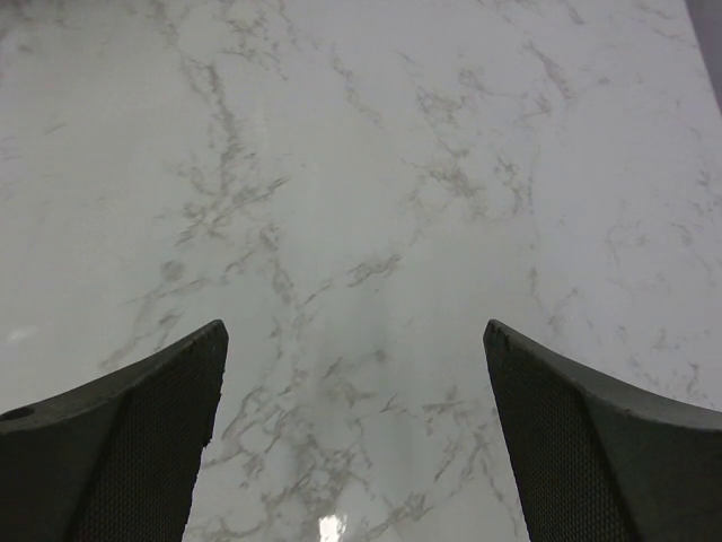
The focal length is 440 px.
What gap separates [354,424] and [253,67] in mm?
264

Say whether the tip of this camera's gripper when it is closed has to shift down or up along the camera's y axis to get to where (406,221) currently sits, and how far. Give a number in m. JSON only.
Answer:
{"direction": "up", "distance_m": 0.055}

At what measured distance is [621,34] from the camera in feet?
1.362

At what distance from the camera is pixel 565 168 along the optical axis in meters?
0.342

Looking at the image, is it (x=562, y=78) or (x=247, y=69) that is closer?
(x=247, y=69)

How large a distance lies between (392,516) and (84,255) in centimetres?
22.9

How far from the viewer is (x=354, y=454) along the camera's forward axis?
241mm

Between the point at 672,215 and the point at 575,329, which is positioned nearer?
the point at 575,329

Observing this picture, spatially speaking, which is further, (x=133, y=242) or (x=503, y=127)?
(x=503, y=127)

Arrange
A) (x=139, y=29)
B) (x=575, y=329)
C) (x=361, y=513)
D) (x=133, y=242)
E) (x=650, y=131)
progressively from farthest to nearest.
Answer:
(x=650, y=131) > (x=139, y=29) > (x=575, y=329) > (x=133, y=242) > (x=361, y=513)

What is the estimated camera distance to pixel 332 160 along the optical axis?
0.309 m

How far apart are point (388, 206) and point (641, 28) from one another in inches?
13.37

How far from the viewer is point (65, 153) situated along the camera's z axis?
0.279 metres

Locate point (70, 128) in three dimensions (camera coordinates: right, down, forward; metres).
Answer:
(-0.190, -0.094, 0.286)

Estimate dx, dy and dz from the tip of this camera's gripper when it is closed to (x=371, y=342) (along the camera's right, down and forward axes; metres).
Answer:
(0.010, 0.022, 0.116)

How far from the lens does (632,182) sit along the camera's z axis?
13.71 inches

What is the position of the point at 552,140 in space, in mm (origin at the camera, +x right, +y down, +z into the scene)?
(155, -105, 350)

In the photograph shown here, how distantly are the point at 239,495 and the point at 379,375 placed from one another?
0.319ft

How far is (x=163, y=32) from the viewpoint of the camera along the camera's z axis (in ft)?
1.076

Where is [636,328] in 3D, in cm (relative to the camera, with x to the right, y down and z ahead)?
(19.1, 3.8, 29.9)

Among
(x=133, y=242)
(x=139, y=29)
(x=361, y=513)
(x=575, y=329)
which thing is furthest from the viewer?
(x=139, y=29)

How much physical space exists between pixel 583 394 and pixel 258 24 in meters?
0.361

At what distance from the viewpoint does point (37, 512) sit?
65 millimetres

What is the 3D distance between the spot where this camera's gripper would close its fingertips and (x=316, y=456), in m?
0.121

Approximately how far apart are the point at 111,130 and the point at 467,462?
307 millimetres

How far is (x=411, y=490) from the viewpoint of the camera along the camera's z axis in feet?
0.783

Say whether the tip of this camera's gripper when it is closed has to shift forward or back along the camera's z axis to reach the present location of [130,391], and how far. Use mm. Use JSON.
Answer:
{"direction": "back", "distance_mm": 59}
